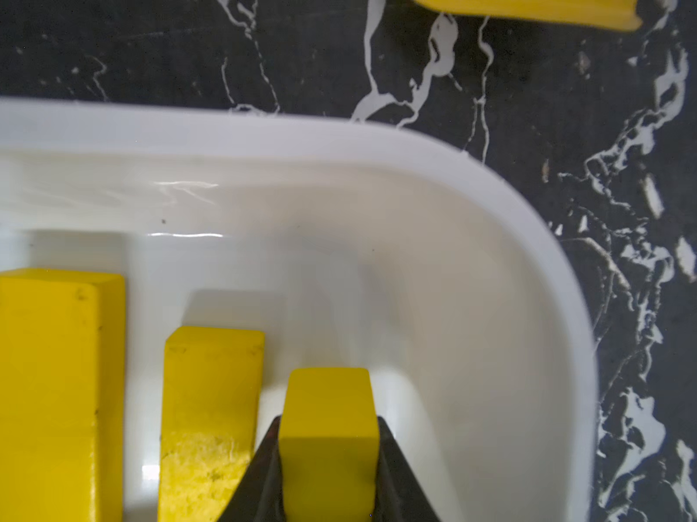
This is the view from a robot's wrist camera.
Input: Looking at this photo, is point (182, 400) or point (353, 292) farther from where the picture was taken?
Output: point (353, 292)
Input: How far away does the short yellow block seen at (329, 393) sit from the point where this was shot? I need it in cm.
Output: 8.5
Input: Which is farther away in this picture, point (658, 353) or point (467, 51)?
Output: point (658, 353)
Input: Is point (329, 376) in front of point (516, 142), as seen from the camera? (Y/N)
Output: Y
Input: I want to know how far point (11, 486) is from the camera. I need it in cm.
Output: 7.9
